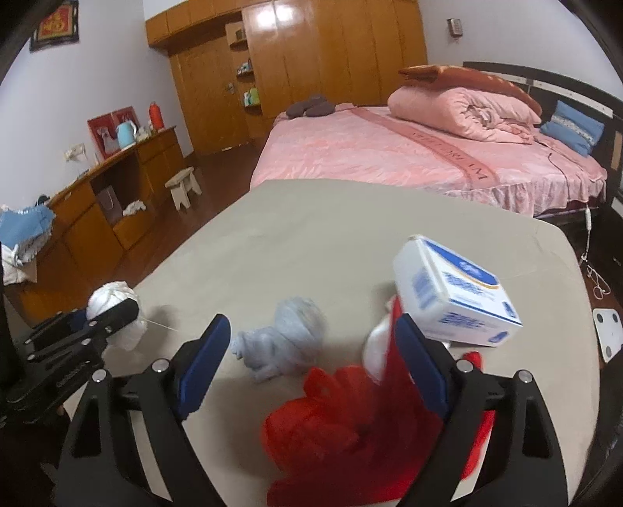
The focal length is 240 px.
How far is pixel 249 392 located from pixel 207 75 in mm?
3856

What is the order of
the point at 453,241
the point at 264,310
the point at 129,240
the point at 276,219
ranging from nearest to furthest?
the point at 264,310, the point at 453,241, the point at 276,219, the point at 129,240

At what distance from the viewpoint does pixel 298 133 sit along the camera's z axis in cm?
101.9

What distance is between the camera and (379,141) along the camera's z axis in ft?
2.52

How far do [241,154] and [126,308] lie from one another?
3.13 m

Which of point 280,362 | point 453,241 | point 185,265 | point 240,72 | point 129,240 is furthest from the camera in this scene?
point 240,72

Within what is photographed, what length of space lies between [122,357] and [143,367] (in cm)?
4.4

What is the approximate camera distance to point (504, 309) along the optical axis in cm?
12.3

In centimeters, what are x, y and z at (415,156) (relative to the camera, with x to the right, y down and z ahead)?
(31.1, -30.1, 62.7)

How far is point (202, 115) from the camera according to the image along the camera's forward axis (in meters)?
2.86

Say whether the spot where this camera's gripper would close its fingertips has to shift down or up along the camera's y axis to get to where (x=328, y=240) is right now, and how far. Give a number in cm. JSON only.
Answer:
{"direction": "up", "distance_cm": 5.5}

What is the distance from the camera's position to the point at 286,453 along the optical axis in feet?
0.30

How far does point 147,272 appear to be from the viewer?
1181 millimetres

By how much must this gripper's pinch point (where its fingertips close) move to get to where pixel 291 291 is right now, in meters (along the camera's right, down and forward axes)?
(-0.021, -0.003, 0.097)

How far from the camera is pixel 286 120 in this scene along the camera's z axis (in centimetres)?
150.3

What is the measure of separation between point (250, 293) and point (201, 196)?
6.549 feet

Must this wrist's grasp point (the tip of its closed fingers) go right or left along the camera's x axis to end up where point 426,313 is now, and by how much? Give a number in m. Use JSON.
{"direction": "right", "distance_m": 0.057}

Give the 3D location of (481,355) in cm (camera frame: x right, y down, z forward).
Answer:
(12.9, 7.6, 13.7)

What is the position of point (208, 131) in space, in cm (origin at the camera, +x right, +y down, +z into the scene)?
(-157.6, -189.3, 303.3)

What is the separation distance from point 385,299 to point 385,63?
129.91 inches

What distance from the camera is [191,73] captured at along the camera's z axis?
94.25 inches

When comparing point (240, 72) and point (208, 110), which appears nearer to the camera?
point (240, 72)

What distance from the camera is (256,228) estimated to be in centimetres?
32.4

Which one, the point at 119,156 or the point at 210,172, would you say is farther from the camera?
the point at 210,172

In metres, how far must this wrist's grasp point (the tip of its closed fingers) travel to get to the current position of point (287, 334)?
0.02

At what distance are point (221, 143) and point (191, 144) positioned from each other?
0.54 metres

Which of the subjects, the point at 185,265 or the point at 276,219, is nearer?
the point at 185,265
